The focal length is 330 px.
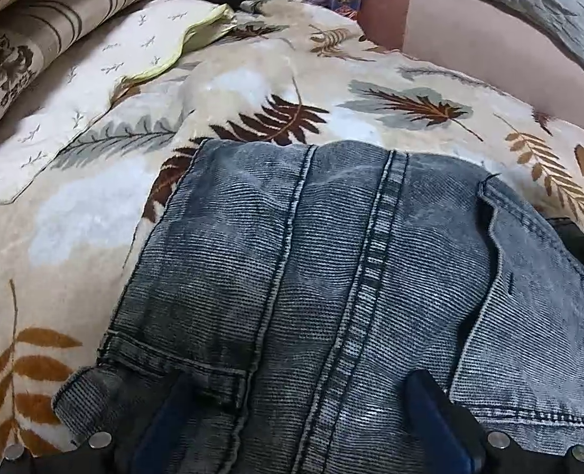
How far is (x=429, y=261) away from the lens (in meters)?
0.12

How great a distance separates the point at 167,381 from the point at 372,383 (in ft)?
0.21

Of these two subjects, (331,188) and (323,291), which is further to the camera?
(331,188)

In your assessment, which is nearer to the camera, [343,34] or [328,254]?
[328,254]

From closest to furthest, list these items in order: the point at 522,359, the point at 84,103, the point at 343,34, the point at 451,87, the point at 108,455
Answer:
the point at 108,455 < the point at 522,359 < the point at 84,103 < the point at 451,87 < the point at 343,34

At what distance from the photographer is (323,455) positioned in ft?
0.26

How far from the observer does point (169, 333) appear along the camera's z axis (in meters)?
0.11

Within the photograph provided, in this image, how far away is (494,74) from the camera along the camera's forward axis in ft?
1.55

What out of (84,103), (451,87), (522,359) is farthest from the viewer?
(451,87)

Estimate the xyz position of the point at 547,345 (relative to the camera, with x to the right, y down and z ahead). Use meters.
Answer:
(0.110, 0.041, 0.101)

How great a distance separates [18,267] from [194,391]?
14.6 cm

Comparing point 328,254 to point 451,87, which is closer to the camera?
point 328,254

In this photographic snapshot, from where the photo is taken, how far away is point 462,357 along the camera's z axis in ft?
0.32

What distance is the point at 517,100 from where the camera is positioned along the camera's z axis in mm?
424

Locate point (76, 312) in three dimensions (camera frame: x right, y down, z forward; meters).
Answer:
(-0.105, 0.032, 0.129)

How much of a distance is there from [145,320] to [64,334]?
55mm

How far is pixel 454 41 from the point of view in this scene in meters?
0.47

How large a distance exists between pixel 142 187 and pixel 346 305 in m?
0.15

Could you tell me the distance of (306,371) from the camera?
0.10 m

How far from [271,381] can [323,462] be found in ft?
0.10

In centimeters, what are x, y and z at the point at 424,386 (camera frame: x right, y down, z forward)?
(4.1, 4.5, 8.7)

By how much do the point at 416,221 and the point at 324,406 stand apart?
0.263 ft

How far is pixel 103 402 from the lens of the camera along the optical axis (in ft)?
0.29
